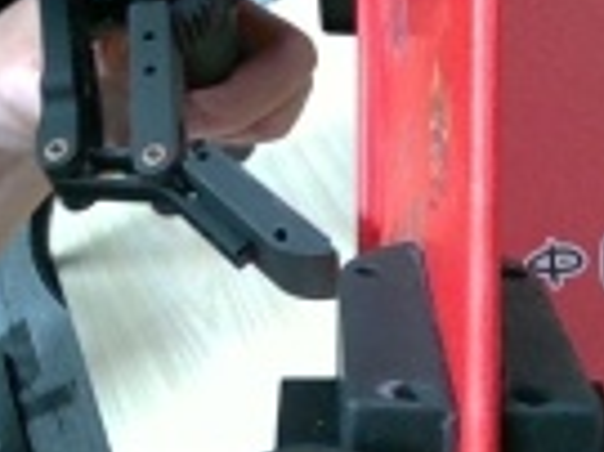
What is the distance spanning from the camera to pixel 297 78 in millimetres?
305

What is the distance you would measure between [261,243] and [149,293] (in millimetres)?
264

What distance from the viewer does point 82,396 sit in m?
1.387

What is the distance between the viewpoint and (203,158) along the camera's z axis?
0.704ft

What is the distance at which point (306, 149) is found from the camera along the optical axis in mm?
450

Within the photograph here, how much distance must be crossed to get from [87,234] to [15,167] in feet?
0.465

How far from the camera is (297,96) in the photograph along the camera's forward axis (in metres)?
0.313

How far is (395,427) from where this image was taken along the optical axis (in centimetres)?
7.9

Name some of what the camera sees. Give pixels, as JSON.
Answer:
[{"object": "lifted cover", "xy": [472, 51]}]

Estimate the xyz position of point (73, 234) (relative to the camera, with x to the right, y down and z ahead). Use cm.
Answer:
(-12.0, 0.5, 51.9)

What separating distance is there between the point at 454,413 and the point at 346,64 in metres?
0.397

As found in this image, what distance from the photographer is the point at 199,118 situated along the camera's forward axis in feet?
0.963

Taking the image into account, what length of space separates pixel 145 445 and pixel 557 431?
1.160 feet

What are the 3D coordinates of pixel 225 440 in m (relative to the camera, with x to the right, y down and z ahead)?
(-0.030, 0.086, 0.387)

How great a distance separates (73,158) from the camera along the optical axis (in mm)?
226
